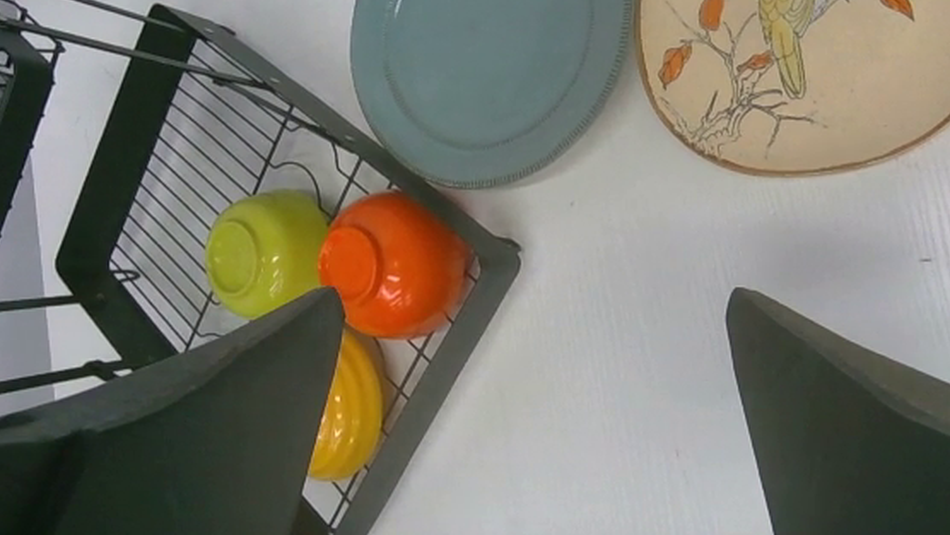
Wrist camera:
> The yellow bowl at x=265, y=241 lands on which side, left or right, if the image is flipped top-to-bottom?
left
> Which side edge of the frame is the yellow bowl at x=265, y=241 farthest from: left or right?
right
